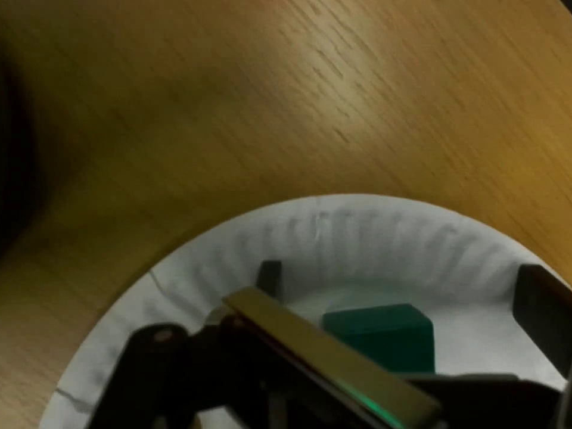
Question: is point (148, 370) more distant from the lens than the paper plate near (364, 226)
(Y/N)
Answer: N

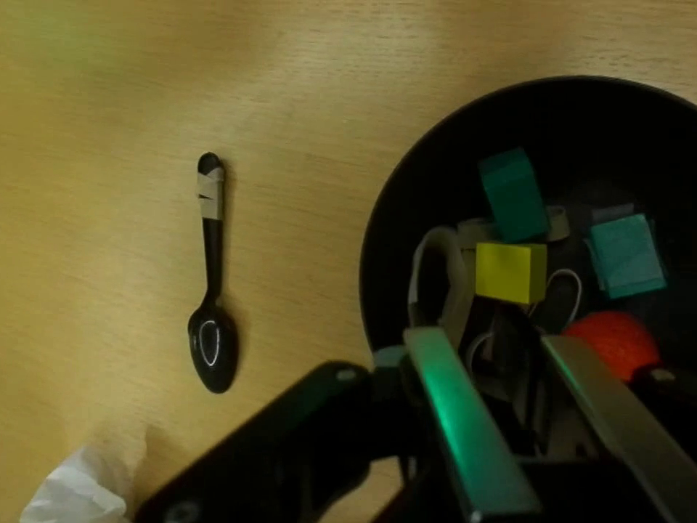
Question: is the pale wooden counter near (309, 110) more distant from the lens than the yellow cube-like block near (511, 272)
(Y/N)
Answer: Y

